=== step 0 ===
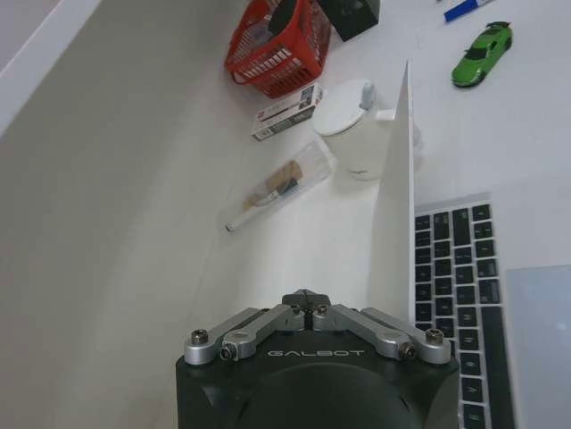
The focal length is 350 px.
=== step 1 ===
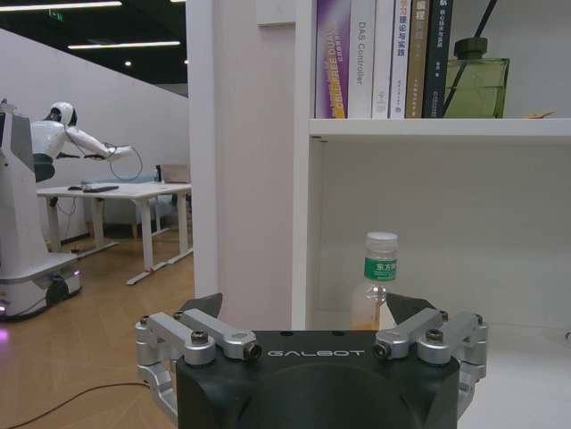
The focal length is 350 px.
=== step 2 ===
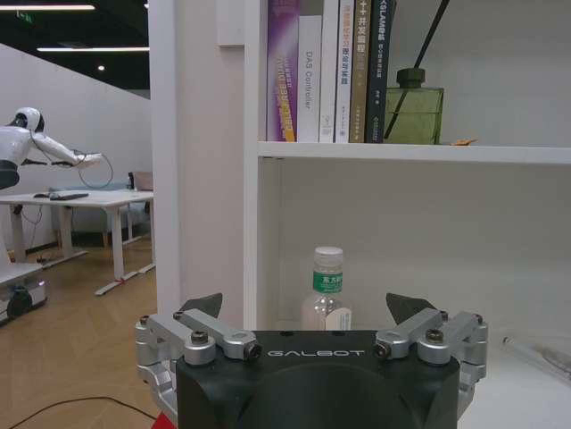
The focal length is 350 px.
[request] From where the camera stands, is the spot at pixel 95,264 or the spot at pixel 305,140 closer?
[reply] the spot at pixel 305,140
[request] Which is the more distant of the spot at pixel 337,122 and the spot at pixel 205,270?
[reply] the spot at pixel 205,270
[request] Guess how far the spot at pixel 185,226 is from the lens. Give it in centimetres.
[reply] 72.4cm
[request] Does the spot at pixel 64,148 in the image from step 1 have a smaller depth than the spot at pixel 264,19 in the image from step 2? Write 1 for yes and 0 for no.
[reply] 0
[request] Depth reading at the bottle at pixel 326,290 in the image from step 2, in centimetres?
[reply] 47.6cm
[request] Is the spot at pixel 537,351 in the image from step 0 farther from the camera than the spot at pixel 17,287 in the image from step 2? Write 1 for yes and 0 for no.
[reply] 0
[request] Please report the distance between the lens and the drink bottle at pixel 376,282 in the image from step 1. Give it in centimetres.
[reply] 44.9cm
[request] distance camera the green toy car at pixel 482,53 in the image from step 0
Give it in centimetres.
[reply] 40.7cm
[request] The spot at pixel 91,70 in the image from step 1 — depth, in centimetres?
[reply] 427.1cm
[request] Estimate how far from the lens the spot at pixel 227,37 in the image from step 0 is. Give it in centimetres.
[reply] 72.4cm
